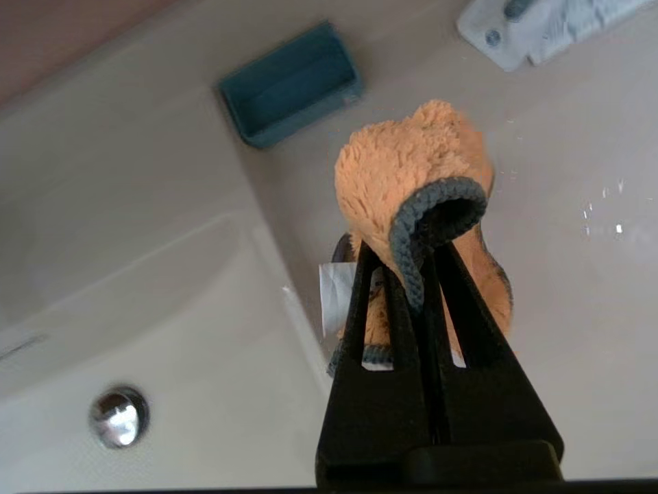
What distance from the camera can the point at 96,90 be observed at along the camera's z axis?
1.166ft

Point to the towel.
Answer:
(414, 178)

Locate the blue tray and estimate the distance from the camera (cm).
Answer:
(290, 86), 41.2 cm

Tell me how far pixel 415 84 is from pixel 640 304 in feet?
0.903

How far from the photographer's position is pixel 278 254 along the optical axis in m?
0.383

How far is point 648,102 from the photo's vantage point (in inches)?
13.44

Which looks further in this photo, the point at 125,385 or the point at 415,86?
the point at 125,385

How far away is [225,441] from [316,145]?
0.338 metres

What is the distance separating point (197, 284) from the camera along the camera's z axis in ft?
1.474

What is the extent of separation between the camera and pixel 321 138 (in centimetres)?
42.6

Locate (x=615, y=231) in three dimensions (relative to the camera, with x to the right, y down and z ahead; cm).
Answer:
(24.2, -1.3, 34.5)

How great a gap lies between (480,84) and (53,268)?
1.434 feet

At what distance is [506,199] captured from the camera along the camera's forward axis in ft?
1.226

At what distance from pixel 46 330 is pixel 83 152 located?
174 mm

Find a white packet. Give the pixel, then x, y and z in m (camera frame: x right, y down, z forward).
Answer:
(550, 27), at (0.192, -0.191, 0.359)

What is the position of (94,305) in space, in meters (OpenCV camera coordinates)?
(-0.218, 0.055, 0.429)

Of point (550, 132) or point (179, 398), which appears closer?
point (550, 132)

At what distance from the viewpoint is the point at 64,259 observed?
439mm

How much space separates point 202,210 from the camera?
39.8cm
